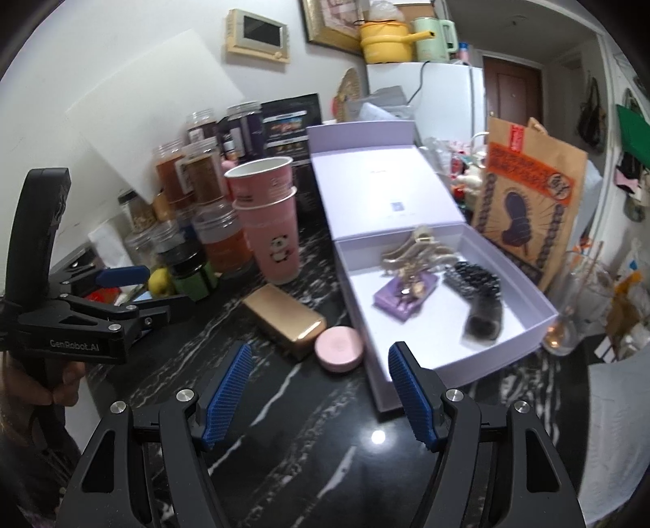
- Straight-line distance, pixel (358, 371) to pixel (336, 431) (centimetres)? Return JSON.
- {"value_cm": 7}
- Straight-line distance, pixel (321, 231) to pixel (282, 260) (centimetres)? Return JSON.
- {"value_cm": 17}
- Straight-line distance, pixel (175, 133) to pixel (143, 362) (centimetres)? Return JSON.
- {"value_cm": 40}
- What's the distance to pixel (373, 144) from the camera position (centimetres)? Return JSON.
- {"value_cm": 45}
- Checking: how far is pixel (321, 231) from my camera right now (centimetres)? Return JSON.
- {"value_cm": 50}
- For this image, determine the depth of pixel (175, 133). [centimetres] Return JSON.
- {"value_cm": 35}
